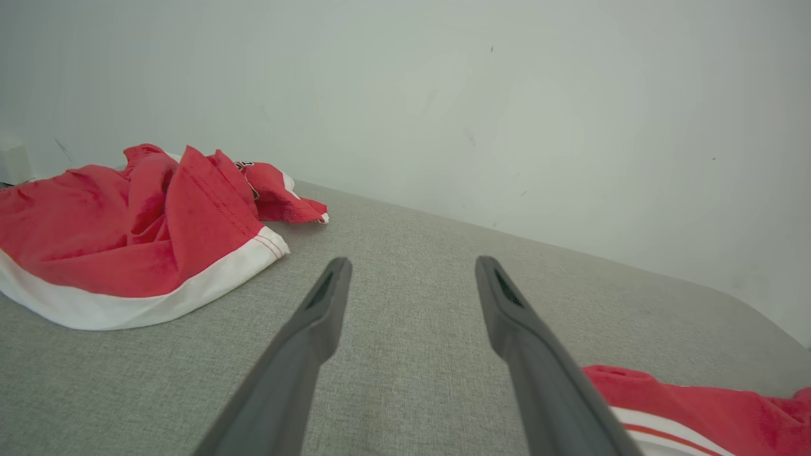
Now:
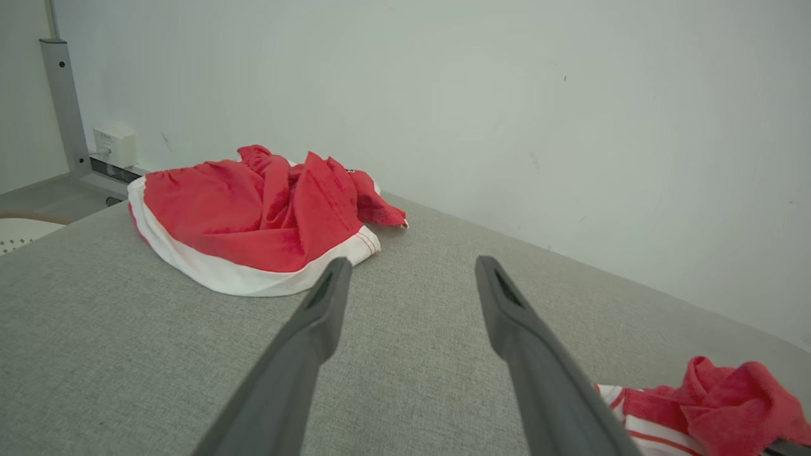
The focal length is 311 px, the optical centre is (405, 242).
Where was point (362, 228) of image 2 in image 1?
[263, 229]
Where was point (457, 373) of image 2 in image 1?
[376, 385]
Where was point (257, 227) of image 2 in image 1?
[123, 243]
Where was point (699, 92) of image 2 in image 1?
[622, 57]
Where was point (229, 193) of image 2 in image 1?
[93, 205]
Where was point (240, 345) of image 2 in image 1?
[99, 393]
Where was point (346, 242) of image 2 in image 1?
[241, 248]
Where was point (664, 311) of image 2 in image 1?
[601, 278]
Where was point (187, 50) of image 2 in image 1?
[72, 43]
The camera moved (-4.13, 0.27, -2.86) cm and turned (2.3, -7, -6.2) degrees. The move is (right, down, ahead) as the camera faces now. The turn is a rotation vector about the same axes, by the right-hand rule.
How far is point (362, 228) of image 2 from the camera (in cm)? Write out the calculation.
In image 1: (263, 229)
Lens distortion: small
Corrected for the turn = (263, 229) rotated by (-2.3, 7, 6.2) degrees = (308, 229)
Disparity in x = 308 - 362 = -54 px
Pixels from centre = 308 - 405 = -97 px
Depth = (focal length * move right - pixels from centre * move ahead) / disparity = (311 * (-4.13) - (-97) * (-2.86)) / (-54) = (-1284.43 - 277.42) / (-54) = -1561.85 / (-54) = 28.9 cm
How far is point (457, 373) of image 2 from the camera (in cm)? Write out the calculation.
In image 1: (376, 385)
Lens distortion: small
Corrected for the turn = (376, 385) rotated by (-2.3, 7, 6.2) degrees = (398, 397)
Disparity in x = 398 - 457 = -59 px
Pixels from centre = 398 - 405 = -7 px
Depth = (focal length * move right - pixels from centre * move ahead) / disparity = (311 * (-4.13) - (-7) * (-2.86)) / (-59) = (-1284.43 - 20.02) / (-59) = -1304.45 / (-59) = 22.1 cm
